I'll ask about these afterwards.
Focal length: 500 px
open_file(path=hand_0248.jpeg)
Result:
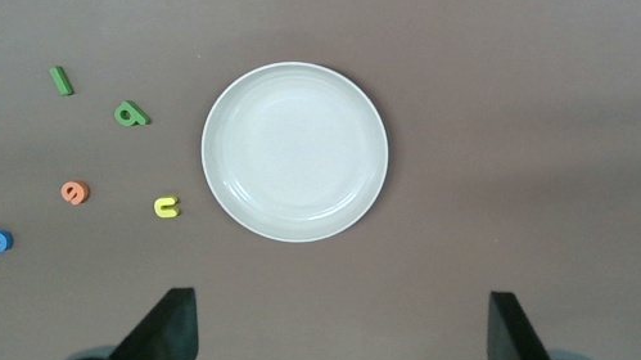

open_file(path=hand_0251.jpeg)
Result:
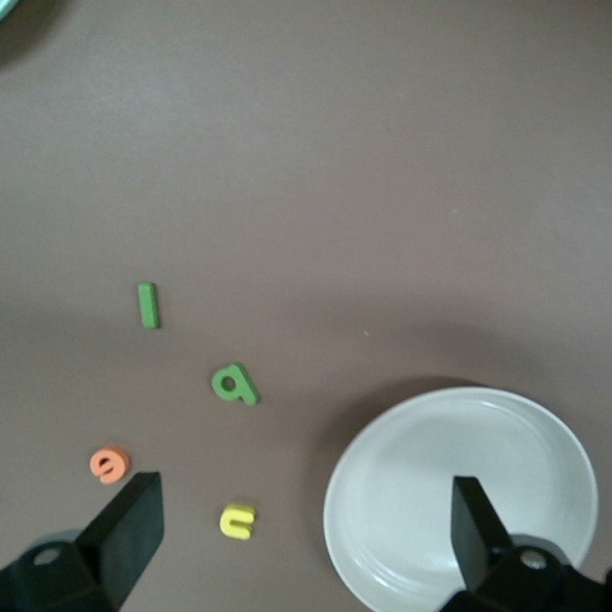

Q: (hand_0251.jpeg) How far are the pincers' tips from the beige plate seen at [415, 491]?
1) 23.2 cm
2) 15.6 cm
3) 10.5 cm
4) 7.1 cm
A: 1
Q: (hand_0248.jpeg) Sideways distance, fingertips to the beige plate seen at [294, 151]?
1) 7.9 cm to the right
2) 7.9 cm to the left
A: 2
